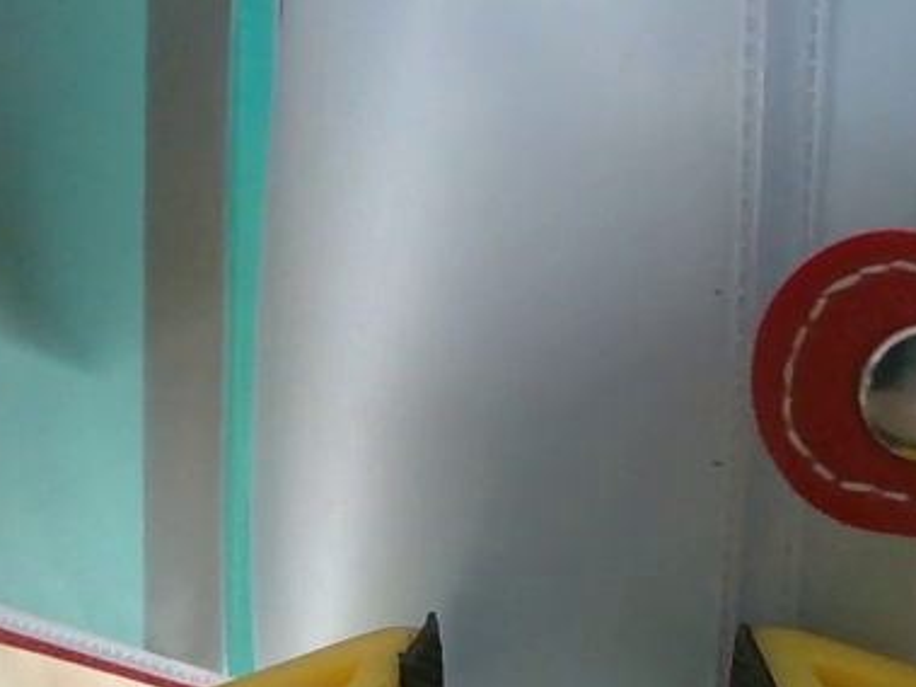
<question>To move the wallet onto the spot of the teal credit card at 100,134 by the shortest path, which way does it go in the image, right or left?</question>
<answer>left</answer>
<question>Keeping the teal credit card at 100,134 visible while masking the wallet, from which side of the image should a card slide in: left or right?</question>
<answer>right</answer>
